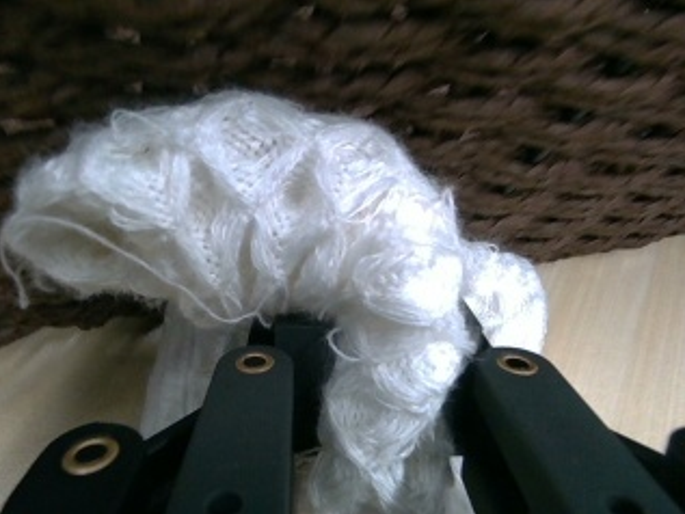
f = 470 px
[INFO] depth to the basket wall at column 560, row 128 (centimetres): 11
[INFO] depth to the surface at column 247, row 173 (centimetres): 6
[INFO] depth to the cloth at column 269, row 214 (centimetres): 7
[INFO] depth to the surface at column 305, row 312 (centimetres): 8
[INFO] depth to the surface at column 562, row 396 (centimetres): 7
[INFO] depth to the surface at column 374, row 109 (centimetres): 7
